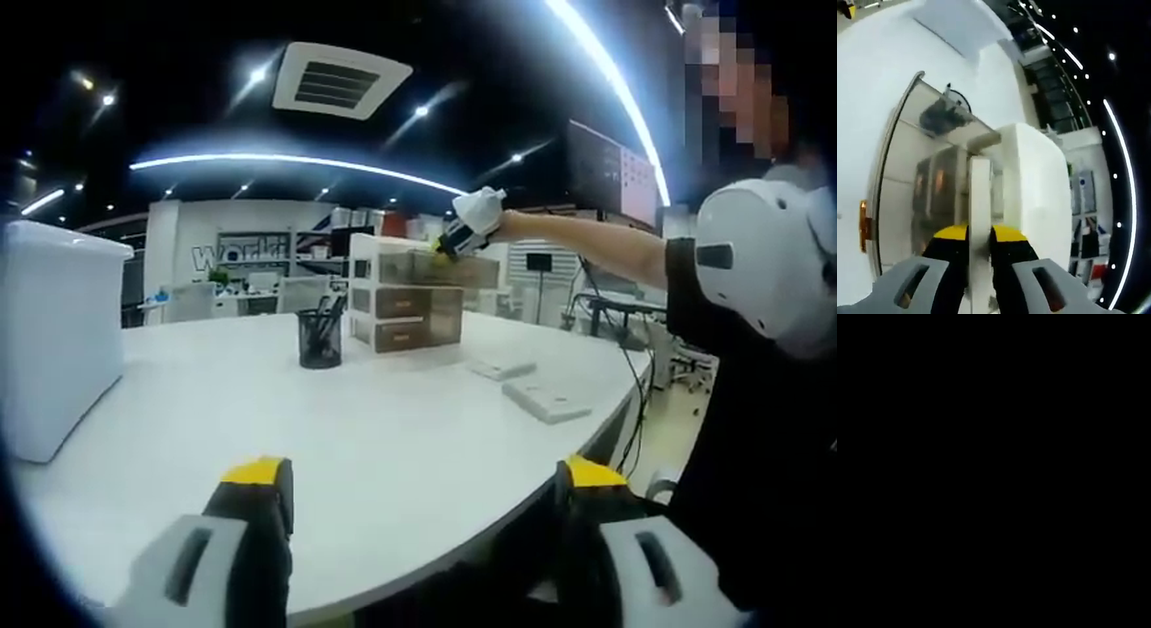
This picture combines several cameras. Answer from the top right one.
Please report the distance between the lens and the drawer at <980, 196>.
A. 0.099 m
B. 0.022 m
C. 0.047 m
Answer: A. 0.099 m
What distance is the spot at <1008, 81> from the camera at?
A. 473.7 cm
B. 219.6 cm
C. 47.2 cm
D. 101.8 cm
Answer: D. 101.8 cm
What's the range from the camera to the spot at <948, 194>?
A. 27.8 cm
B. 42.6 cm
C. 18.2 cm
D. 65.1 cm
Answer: C. 18.2 cm
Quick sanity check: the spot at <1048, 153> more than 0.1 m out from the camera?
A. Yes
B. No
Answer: A. Yes
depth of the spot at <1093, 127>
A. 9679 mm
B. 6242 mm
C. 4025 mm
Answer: C. 4025 mm
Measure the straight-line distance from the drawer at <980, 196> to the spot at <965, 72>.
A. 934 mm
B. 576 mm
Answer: B. 576 mm
